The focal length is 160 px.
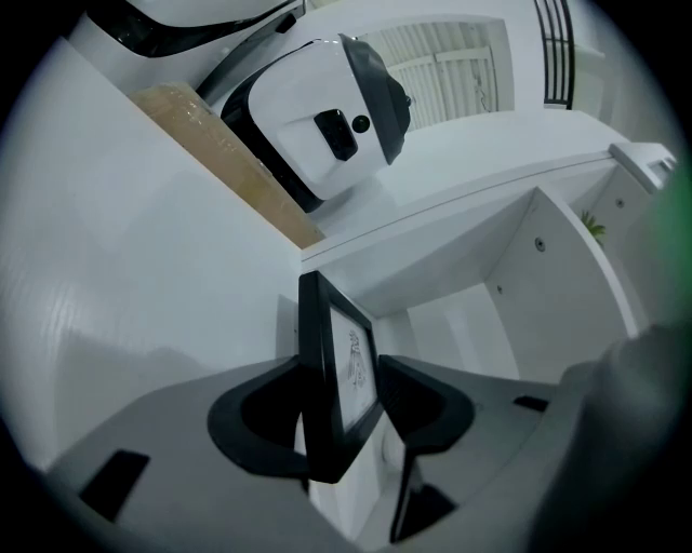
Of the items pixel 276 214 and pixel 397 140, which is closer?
pixel 276 214

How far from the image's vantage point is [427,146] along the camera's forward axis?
2.328ft

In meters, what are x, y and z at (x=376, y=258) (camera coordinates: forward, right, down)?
(0.156, 0.031, -0.018)

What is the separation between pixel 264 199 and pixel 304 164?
284 millimetres

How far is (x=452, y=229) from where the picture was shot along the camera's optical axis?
0.129m

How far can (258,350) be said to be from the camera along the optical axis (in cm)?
8.5

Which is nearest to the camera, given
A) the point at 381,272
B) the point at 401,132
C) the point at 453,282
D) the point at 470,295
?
the point at 381,272

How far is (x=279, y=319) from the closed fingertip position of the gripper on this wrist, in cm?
6.0

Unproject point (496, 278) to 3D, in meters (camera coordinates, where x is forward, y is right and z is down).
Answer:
(0.212, 0.250, 0.002)

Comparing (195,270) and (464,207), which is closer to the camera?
(195,270)

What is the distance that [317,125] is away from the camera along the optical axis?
13.97 inches

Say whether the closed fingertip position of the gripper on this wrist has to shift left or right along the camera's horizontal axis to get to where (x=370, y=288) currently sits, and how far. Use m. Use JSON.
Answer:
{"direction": "right", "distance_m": 0.025}

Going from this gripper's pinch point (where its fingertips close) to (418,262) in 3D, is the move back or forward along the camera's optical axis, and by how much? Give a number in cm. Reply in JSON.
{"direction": "forward", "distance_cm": 6.0}

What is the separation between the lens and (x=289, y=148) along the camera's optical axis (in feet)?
1.274

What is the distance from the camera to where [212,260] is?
7.8cm

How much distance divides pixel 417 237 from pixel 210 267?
0.154 m

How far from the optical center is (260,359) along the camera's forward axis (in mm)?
84

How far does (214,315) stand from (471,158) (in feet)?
3.303

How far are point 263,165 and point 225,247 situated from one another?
29.6 cm

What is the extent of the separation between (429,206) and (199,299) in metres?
0.173

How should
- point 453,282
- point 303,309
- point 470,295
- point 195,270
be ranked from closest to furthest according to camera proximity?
point 195,270 < point 303,309 < point 453,282 < point 470,295

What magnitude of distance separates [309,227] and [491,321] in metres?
0.445

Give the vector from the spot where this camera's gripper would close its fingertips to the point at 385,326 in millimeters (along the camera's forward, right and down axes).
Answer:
(209, 74, 49)

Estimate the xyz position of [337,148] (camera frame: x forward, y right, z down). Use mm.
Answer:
(425, -22, -395)

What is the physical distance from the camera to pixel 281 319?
4.44 inches

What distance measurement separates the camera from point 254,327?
0.089 meters

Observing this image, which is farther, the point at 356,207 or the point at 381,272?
the point at 356,207
